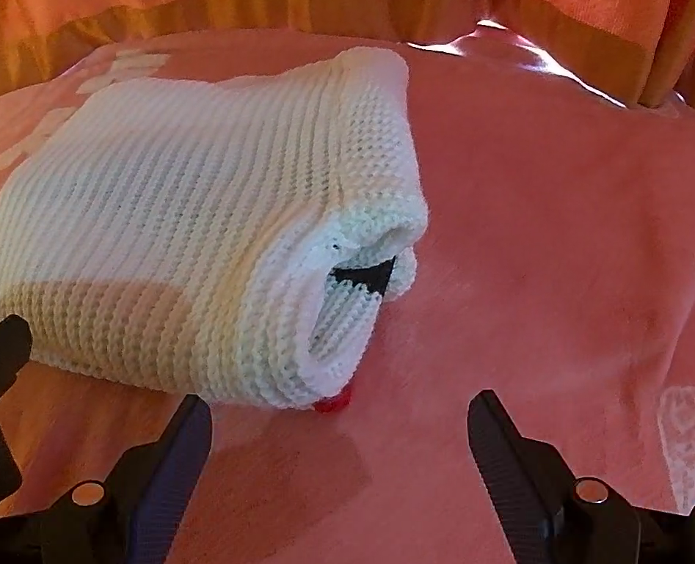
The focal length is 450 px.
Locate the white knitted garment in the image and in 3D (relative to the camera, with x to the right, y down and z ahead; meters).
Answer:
(191, 228), at (-0.062, -0.021, 0.171)

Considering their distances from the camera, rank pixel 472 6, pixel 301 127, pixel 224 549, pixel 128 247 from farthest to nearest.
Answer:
1. pixel 472 6
2. pixel 301 127
3. pixel 128 247
4. pixel 224 549

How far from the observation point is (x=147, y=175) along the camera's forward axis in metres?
0.191

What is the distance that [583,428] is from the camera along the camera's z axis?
0.172m

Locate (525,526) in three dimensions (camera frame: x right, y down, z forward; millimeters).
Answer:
(35, 48, 75)

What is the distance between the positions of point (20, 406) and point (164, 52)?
1.437 ft

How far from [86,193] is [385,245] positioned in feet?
0.465

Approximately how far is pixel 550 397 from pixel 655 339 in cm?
8.4

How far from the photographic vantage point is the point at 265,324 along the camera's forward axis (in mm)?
133

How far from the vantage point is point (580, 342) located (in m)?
0.202

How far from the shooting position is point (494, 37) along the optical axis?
0.447 m

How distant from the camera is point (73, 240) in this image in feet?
0.564

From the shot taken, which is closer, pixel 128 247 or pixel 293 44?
pixel 128 247

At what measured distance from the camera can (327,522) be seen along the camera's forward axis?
0.495ft

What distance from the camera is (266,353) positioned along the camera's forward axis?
13.1cm

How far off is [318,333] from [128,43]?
51.0 centimetres

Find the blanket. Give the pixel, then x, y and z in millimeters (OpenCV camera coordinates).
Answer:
(632,272), at (173, -6, 236)

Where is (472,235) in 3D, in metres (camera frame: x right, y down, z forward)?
(0.071, -0.027, 0.251)
